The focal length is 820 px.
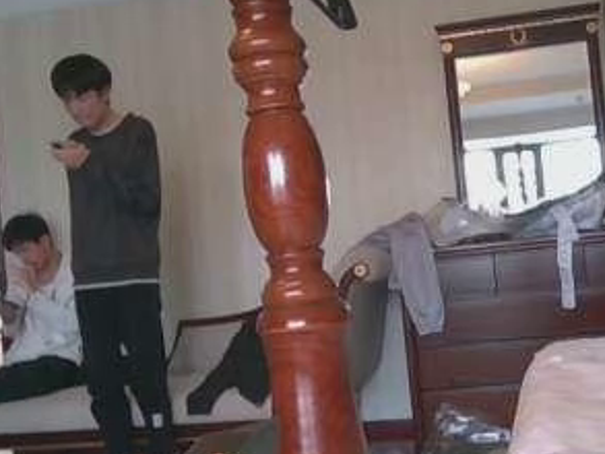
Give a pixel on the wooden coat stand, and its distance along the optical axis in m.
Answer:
[290, 215], 0.771 m

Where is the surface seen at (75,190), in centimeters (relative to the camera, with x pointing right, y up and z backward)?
(-83.4, 13.3, -319.3)

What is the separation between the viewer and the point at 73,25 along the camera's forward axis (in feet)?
14.39

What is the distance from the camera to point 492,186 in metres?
3.67

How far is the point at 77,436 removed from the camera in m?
3.50

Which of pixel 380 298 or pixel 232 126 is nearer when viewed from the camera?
pixel 380 298

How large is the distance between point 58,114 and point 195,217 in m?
0.92

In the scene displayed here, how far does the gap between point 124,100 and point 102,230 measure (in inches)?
52.84

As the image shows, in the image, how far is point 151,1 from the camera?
4.25 metres

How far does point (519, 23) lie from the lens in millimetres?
3625

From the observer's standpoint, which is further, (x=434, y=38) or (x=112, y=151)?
(x=434, y=38)

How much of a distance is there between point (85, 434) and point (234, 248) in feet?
3.66

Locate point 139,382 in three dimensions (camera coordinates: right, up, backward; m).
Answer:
(-0.612, -0.598, -3.216)

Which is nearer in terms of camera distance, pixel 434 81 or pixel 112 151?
pixel 112 151

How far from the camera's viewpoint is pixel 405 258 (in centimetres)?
328.9

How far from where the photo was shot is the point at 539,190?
141.86 inches

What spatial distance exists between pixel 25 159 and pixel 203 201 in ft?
3.30

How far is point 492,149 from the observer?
3.67 meters
